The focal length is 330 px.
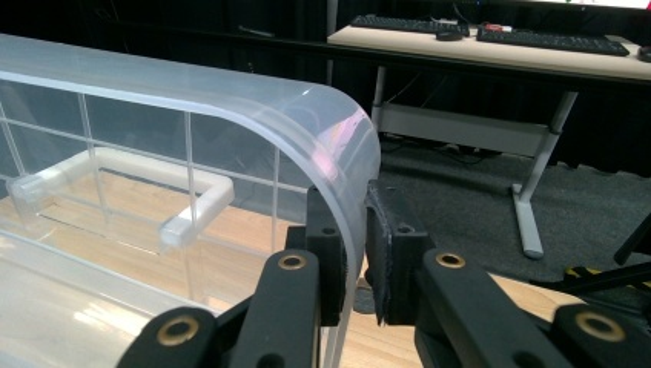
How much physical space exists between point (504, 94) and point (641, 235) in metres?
0.921

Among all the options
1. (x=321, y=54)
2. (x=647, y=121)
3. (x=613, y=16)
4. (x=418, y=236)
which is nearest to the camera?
(x=418, y=236)

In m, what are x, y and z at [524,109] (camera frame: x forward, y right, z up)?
(1.720, 1.034, 0.386)

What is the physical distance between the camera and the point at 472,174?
71.10 inches

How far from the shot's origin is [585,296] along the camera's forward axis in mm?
1153

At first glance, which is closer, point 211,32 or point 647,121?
point 211,32

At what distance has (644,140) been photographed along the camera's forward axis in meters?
1.711

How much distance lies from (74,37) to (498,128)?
1689 mm

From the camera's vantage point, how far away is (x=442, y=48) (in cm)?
101.5

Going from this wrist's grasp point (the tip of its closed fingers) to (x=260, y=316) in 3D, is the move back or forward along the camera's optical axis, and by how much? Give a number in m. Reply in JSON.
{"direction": "back", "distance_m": 0.057}

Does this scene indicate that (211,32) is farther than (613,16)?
No

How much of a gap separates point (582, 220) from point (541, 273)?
1.558 feet

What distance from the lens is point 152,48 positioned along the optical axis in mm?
1329

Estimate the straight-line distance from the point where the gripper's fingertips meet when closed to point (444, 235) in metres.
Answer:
1.414

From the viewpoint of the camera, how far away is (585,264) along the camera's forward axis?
130.5 cm

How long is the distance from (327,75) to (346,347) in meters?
1.834

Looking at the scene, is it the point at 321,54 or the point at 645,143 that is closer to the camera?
the point at 321,54

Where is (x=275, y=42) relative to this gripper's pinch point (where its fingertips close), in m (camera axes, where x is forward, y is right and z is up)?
(0.928, -0.163, 0.450)

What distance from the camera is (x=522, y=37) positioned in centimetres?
112.7

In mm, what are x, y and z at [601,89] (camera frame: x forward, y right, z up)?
(883, 737, 252)

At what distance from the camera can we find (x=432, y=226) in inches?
57.59

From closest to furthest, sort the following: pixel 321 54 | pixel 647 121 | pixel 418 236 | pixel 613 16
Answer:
pixel 418 236, pixel 321 54, pixel 613 16, pixel 647 121

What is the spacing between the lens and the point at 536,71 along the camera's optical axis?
889 mm

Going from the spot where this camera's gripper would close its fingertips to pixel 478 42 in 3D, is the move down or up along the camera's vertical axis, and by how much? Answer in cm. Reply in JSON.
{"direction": "up", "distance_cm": 48.0}

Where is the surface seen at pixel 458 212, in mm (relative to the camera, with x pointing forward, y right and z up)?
(1543, 618, -132)

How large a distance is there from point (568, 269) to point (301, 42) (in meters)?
1.284

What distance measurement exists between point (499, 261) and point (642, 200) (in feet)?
3.258
